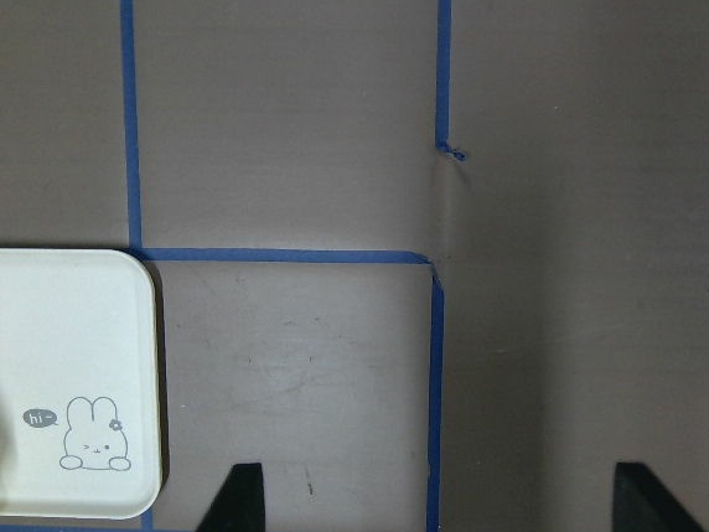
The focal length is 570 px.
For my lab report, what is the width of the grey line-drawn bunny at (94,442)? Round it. 5 cm
